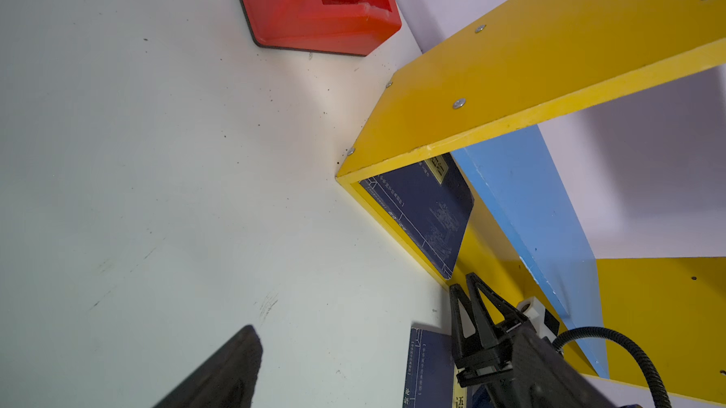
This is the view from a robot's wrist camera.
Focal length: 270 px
Q1. Operator question: is the red tape dispenser at (321, 5) on the right of the gripper?
A1. No

Q2. How far is the red tape dispenser at (321, 5) from where the picture was taken? Measure in inches.
A2. 9.6

